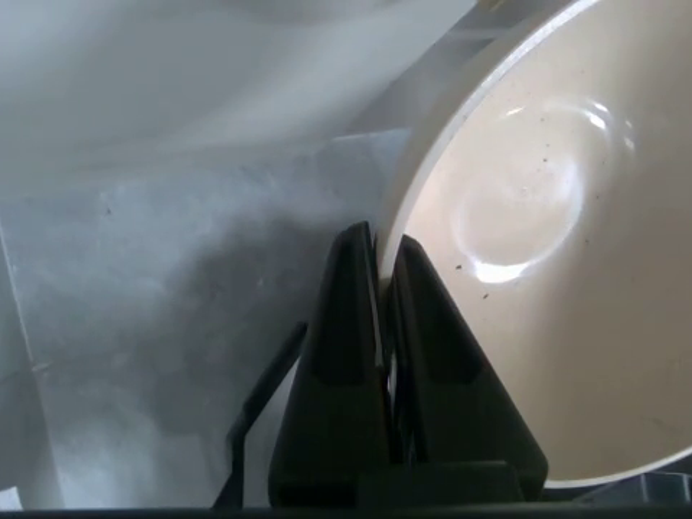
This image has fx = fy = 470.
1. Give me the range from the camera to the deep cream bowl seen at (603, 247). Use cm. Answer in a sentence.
The deep cream bowl seen at (603, 247) lies at roughly 17 cm from the camera.
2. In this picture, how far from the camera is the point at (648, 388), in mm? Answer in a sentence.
The distance between the lens and the point at (648, 388) is 157 mm.
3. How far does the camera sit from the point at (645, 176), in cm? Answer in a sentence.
The point at (645, 176) is at a depth of 16 cm.
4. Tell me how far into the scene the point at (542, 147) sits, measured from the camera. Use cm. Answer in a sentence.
From where the picture was taken, the point at (542, 147) is about 15 cm away.
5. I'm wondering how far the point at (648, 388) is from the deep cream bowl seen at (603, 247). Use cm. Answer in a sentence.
The deep cream bowl seen at (603, 247) and the point at (648, 388) sit about 5 cm from each other.
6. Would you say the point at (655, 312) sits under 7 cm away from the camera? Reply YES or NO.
NO
